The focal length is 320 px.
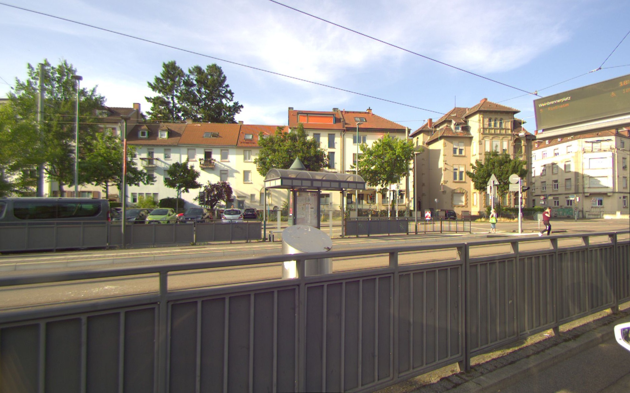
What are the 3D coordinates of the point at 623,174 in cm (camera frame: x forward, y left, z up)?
(5965, -5661, 439)

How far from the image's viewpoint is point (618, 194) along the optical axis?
58.7 meters

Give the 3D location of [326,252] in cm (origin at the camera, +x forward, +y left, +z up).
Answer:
(1092, -31, -174)

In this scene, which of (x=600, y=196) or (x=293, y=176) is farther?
(x=600, y=196)

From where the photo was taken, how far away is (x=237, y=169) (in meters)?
46.7

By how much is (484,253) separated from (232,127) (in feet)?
148

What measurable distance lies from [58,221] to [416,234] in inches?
582

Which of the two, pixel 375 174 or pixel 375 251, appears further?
pixel 375 174

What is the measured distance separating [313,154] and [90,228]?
91.1 ft

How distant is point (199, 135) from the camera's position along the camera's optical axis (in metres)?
47.2

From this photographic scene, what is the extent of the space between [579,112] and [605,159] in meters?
70.1

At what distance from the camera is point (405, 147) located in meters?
40.0

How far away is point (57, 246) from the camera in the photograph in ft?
34.4

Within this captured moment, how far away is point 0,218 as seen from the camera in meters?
10.9

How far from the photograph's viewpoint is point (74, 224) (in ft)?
35.4

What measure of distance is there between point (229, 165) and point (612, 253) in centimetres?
4600

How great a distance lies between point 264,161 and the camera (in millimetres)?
38132

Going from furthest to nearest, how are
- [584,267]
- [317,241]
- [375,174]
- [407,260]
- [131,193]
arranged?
[131,193]
[375,174]
[317,241]
[407,260]
[584,267]

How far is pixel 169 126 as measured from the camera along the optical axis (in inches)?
1918

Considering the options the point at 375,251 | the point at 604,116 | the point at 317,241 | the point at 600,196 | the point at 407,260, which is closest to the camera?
the point at 604,116

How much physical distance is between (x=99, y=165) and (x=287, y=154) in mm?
18469

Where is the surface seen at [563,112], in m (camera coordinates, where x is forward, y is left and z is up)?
(6.16, -4.69, 1.58)

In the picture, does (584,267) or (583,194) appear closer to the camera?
(584,267)
